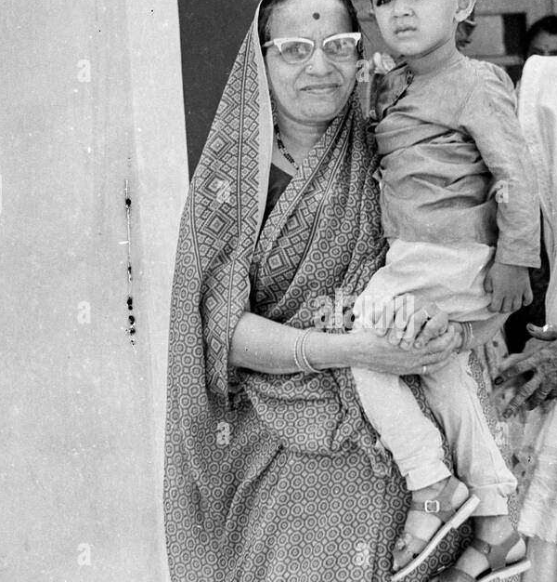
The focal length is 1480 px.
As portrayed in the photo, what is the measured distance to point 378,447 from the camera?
2749 mm

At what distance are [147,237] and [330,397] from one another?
1404 millimetres

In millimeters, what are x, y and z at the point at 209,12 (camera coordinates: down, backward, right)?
(-908, -4899, -224)

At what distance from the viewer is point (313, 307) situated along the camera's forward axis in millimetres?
2778

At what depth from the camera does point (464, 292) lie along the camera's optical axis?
2710 millimetres

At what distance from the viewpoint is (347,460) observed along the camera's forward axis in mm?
2788

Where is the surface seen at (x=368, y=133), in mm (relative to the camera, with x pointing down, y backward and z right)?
(-300, -2829, 172)

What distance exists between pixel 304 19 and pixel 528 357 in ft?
2.72

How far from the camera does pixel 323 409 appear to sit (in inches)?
109

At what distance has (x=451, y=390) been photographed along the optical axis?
108 inches

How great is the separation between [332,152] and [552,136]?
1.60 feet

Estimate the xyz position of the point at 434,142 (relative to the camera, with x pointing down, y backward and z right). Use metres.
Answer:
(-0.27, -2.68, 0.28)

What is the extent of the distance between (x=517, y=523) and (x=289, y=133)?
3.00 feet

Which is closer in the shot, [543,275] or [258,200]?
[258,200]

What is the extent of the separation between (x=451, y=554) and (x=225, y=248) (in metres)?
0.72

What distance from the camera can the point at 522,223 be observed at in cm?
265

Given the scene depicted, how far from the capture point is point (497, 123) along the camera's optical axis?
2674 millimetres

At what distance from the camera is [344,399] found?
9.03ft

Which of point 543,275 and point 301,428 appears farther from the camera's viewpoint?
point 543,275

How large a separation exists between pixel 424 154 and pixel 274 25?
366 mm
